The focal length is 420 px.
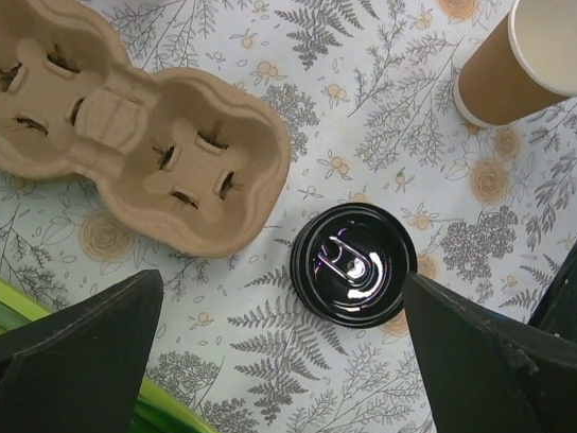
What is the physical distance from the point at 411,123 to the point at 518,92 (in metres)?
0.086

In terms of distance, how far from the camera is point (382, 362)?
343 millimetres

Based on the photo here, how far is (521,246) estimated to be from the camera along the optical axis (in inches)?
14.97

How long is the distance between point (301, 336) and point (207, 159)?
0.156m

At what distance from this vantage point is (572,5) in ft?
0.987

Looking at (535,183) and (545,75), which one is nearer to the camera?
(545,75)

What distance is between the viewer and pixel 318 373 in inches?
13.01

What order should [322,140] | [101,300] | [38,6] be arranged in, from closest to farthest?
[101,300] → [38,6] → [322,140]

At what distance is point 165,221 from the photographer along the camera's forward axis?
0.823ft

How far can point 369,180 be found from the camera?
1.154 feet

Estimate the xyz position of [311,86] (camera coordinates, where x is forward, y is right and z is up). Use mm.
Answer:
(346, 19, 107)

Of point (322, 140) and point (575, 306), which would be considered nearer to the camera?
point (322, 140)

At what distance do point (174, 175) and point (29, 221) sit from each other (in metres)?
0.111

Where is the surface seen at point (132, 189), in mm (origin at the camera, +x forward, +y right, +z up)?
(262, -99, 17)

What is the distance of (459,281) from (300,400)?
0.171 metres

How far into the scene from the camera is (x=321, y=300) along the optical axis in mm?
295

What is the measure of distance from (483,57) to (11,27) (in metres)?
0.325

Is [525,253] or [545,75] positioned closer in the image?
[545,75]

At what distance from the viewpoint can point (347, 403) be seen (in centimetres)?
33.4

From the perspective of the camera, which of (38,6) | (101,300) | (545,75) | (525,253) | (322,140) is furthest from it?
(525,253)

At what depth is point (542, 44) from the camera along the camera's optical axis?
0.971ft

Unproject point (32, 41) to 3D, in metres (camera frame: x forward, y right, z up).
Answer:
(0.267, -0.164, 0.112)

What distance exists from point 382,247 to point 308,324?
8.5 cm
